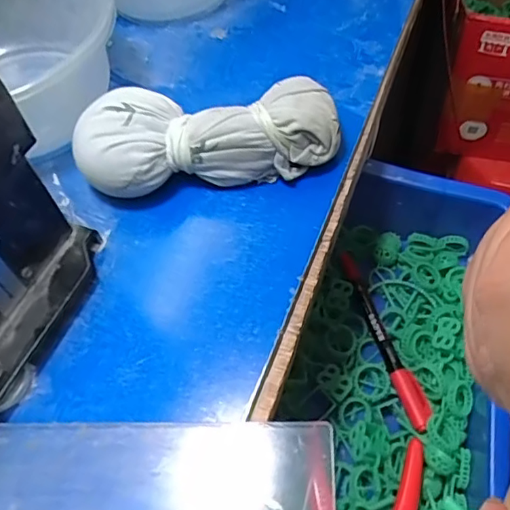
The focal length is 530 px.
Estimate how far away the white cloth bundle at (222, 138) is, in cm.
28.4
